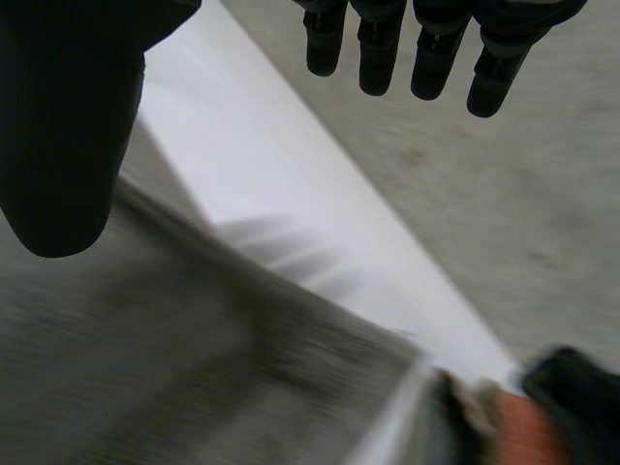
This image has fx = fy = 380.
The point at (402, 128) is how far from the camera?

54.0 cm

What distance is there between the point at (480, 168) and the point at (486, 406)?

33.9 cm

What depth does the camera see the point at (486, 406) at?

24.4 cm

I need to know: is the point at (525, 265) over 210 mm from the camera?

yes

